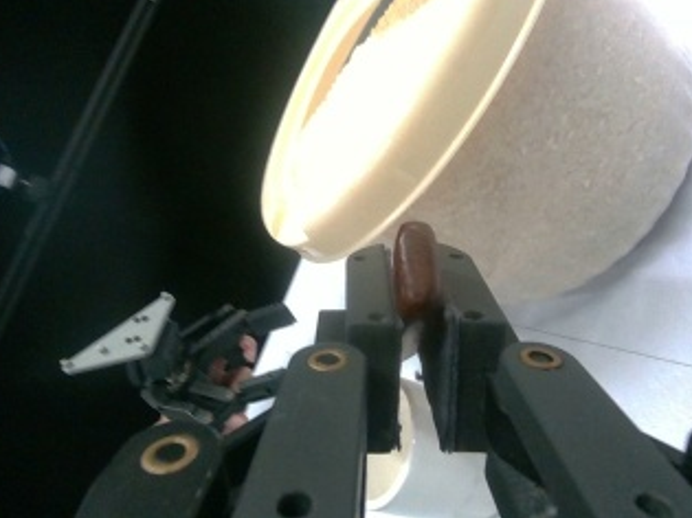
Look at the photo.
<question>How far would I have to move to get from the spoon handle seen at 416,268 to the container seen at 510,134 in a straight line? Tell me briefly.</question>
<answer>Roughly 9.7 cm.</answer>
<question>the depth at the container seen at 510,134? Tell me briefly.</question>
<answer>16.4 cm from the camera.</answer>
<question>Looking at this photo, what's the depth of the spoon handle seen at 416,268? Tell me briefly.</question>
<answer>Somewhere near 9.0 cm.</answer>
